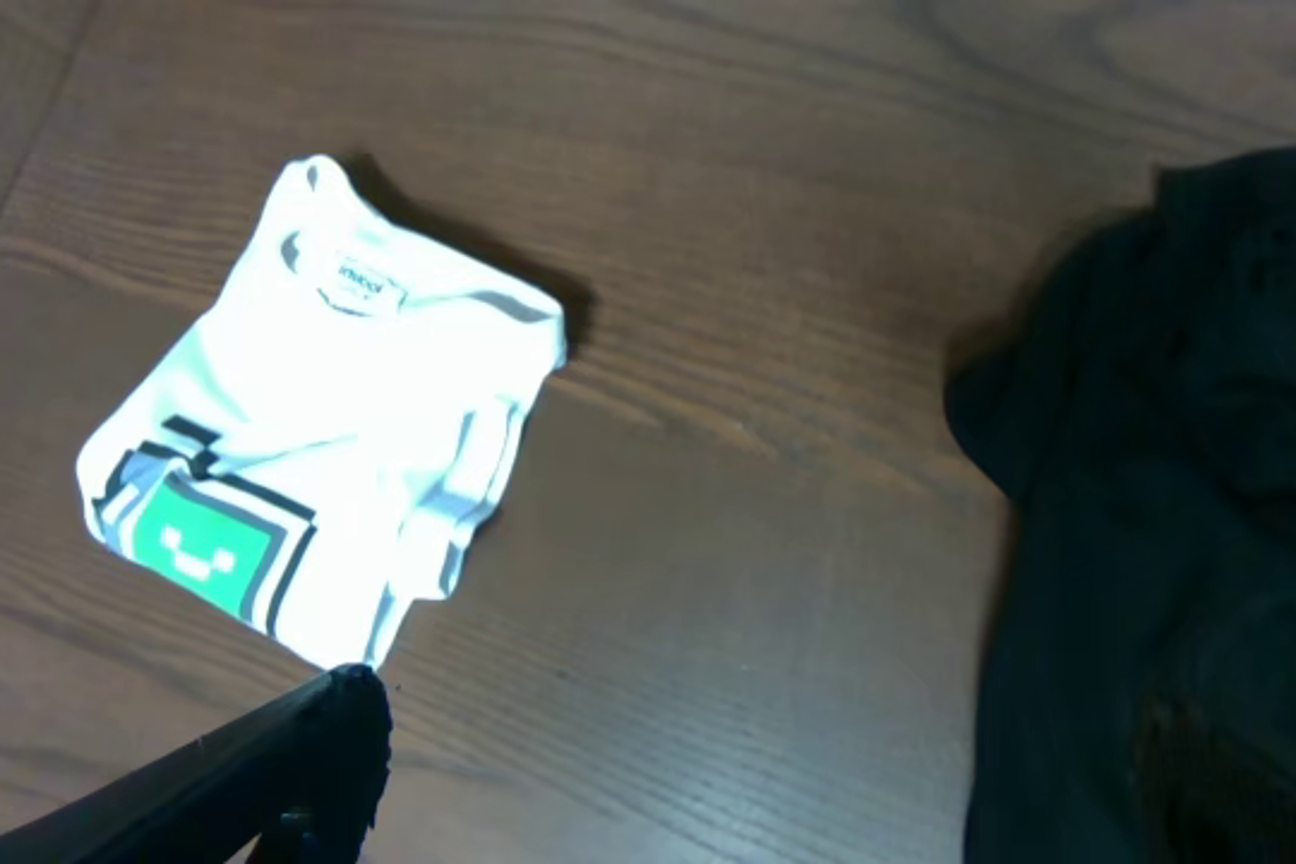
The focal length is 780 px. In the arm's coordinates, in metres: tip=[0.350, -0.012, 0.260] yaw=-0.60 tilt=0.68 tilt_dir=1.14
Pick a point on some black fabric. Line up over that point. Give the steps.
Black fabric: at (1234, 421)
Spot straight below the gripper: (821, 632)
Error right in the picture ≈ 0.183 m
Error up in the picture ≈ 0.094 m
Picture right, in the arm's axes = (cos(yaw), sin(yaw)) = (cos(-0.60), sin(-0.60)) = (0.825, -0.565)
Picture up, in the arm's axes = (-sin(yaw), cos(yaw)) = (0.565, 0.825)
Move = error right * picture right + error up * picture up = 0.183 * (0.825, -0.565) + 0.094 * (0.565, 0.825) = (0.204, -0.026) m
Target = tip + move = (0.350, -0.012) + (0.204, -0.026) = (0.554, -0.038) m
Length of the move = sqrt(0.204^2 + (-0.026)^2) = 0.206 m
Lined up to begin with (within 0.02 m)? 0.206 >= 0.02, so no
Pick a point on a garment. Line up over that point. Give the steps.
Garment: at (296, 466)
Spot straight below the gripper: (821, 632)
Error right in the picture ≈ -0.246 m
Error up in the picture ≈ 0.072 m
Picture right, in the arm's axes = (cos(yaw), sin(yaw)) = (cos(-0.60), sin(-0.60)) = (0.825, -0.565)
Picture up, in the arm's axes = (-sin(yaw), cos(yaw)) = (0.565, 0.825)
Move = error right * picture right + error up * picture up = -0.246 * (0.825, -0.565) + 0.072 * (0.565, 0.825) = (-0.162, 0.198) m
Target = tip + move = (0.350, -0.012) + (-0.162, 0.198) = (0.188, 0.186) m
Length of the move = sqrt((-0.162)^2 + 0.198^2) = 0.256 m
Lined up to begin with (within 0.02 m)? 0.256 >= 0.02, so no
